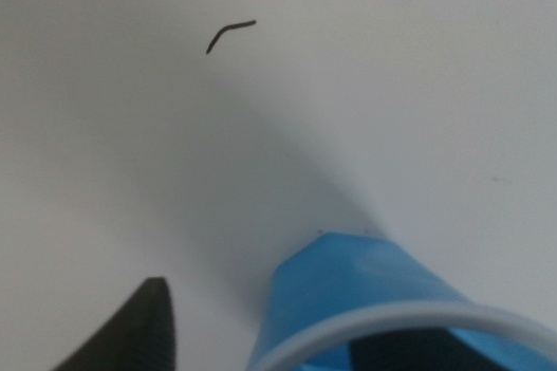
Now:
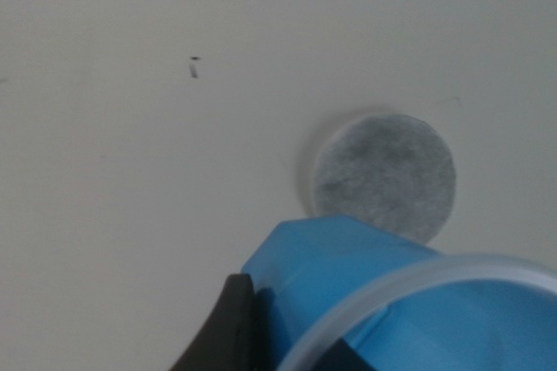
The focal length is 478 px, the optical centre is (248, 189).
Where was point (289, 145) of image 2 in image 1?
out of view
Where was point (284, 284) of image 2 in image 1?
on the gripper
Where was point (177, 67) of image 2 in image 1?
out of view
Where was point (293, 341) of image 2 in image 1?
on the gripper
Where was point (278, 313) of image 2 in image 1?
on the gripper
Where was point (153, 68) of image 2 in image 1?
out of view
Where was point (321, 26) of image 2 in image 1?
out of view
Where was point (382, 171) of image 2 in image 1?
out of view
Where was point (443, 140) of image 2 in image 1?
out of view
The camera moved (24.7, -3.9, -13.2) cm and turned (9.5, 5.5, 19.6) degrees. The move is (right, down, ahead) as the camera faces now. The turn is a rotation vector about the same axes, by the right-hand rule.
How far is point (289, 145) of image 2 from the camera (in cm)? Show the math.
Same point in image 1: out of view, so can't triangulate
Depth ≈ 29.2 cm
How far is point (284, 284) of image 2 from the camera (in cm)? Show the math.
Same point in image 1: it moves with the camera, so can't triangulate
Depth ≈ 11.3 cm
